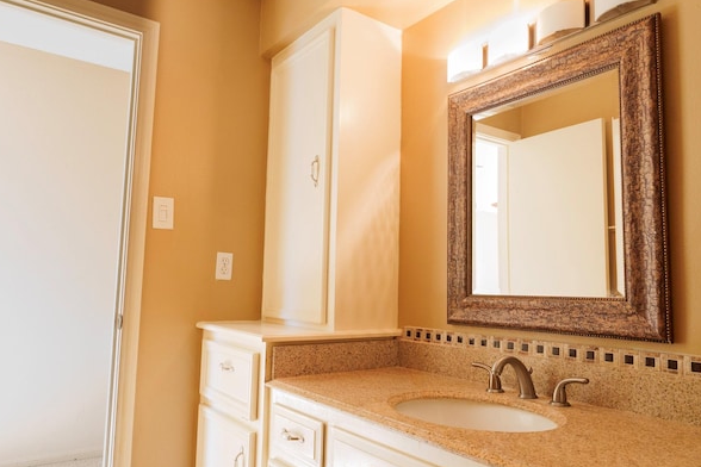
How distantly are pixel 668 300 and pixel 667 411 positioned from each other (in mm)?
262

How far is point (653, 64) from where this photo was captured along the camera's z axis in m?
1.24

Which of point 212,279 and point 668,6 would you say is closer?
point 668,6

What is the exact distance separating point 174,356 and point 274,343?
618 millimetres

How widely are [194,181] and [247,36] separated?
0.75m

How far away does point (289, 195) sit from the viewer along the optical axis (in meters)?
2.12

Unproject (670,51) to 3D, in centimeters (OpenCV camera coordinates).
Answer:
(80, -45, 123)

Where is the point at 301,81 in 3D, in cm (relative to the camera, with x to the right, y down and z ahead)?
(-21, -65, 212)

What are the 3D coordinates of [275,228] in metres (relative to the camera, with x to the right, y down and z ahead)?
(-0.33, -0.02, 2.19)

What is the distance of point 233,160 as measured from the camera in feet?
7.30

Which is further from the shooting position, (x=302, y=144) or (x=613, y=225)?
(x=302, y=144)

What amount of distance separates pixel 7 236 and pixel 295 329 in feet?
7.08

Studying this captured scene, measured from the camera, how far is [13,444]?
288 cm

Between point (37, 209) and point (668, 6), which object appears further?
point (37, 209)

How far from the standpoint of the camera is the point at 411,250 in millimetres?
1923

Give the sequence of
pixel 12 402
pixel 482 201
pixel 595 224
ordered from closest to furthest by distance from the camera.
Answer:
1. pixel 595 224
2. pixel 482 201
3. pixel 12 402

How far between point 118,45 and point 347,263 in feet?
4.60

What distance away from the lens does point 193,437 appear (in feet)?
6.61

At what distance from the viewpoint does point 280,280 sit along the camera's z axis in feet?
6.95

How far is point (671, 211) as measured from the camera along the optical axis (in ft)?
3.93

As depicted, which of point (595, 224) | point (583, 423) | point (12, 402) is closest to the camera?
point (583, 423)

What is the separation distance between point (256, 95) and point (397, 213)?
2.98 ft

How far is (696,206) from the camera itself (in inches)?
45.6
